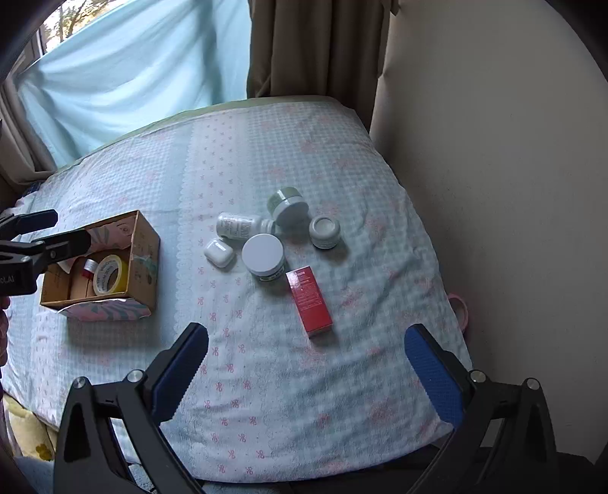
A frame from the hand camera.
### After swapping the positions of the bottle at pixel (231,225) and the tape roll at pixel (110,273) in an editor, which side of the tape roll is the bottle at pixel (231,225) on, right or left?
left

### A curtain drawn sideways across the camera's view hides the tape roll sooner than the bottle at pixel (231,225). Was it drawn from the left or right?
left

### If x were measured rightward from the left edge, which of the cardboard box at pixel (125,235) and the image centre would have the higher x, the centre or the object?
the centre

